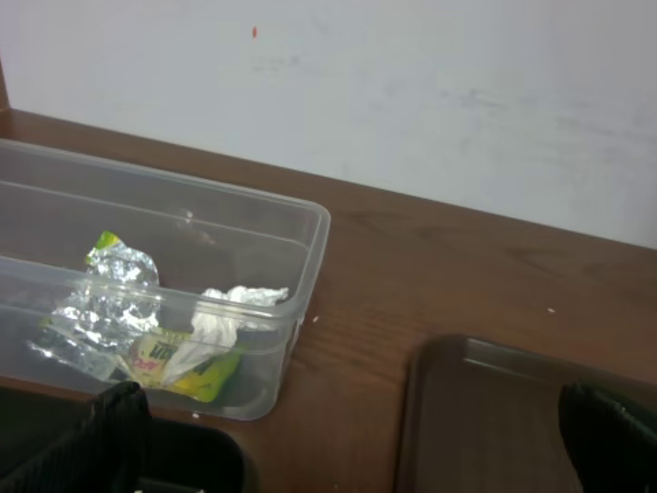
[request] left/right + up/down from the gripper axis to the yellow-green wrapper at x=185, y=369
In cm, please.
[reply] 9.8 to the left, 10.8 down
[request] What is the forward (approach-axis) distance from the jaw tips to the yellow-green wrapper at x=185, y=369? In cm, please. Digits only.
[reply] 13.3
